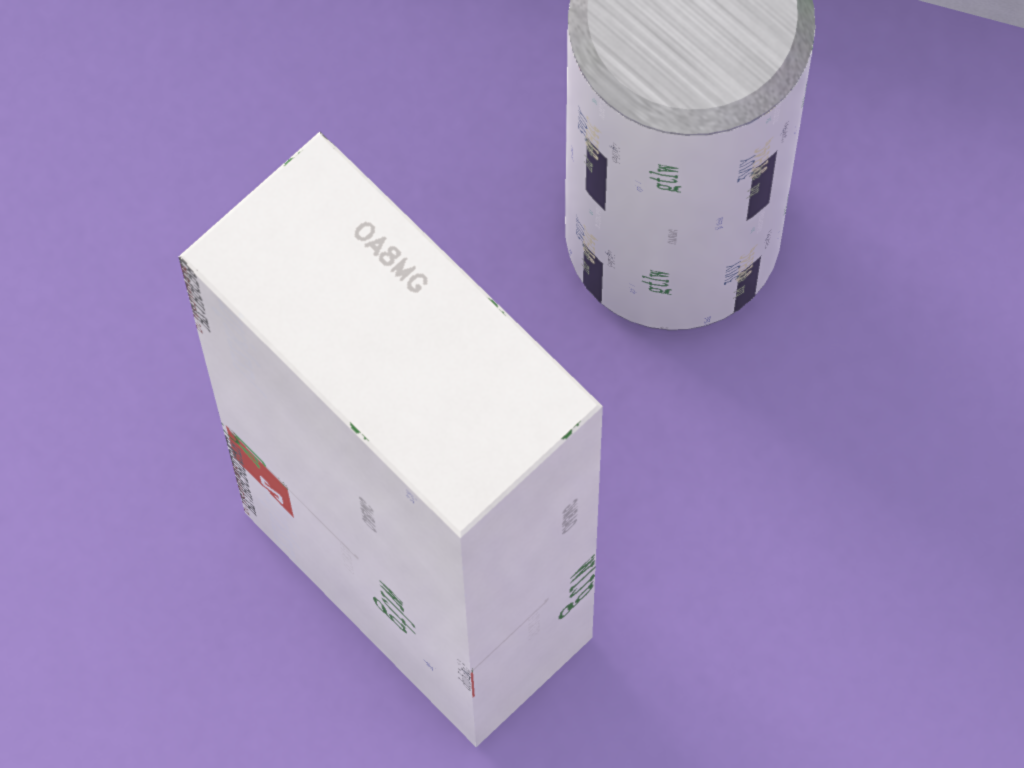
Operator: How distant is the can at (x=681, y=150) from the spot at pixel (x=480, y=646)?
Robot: 0.115 m
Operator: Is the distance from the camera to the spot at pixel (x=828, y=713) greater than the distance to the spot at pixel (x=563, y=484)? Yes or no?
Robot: yes
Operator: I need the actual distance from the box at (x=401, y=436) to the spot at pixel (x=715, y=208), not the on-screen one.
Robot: 0.142 m
